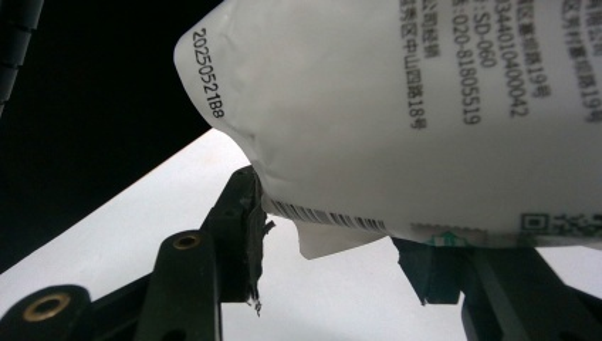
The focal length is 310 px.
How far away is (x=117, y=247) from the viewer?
0.303 m

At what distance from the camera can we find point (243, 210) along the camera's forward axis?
3.12 inches

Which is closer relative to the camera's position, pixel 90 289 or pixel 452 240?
pixel 452 240

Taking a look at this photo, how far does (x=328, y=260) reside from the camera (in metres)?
0.217

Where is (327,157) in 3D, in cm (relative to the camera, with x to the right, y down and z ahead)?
(0.6, -0.3, 6.8)

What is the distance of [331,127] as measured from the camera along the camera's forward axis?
66 millimetres

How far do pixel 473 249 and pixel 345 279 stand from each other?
0.470ft

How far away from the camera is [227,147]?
0.434 m

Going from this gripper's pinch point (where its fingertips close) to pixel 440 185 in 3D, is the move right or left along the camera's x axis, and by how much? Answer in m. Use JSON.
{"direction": "right", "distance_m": 0.019}

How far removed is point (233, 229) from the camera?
0.076m

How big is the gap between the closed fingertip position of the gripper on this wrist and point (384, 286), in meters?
0.107

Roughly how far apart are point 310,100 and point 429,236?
0.130 feet

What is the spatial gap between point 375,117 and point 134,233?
32.5 cm

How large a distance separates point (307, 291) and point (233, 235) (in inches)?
5.58

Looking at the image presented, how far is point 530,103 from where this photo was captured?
53mm

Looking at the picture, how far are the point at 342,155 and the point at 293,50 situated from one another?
0.083 ft

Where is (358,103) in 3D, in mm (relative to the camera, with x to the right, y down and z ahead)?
(12, -14, 63)

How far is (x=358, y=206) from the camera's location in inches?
2.76

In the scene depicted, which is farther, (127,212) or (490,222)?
(127,212)

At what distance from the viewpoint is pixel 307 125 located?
0.224ft

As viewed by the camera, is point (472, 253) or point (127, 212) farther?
point (127, 212)

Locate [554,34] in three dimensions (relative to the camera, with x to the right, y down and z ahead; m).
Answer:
(0.044, -0.024, 0.053)

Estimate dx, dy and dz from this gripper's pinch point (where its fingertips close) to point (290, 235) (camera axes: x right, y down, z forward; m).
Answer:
(-0.017, 0.044, 0.138)

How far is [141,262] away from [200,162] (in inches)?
6.60

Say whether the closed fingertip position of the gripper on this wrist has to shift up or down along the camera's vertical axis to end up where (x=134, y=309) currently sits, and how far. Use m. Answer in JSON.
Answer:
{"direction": "down", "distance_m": 0.022}

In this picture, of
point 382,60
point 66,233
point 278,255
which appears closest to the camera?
point 382,60

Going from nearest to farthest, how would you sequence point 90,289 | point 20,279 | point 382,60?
point 382,60
point 90,289
point 20,279
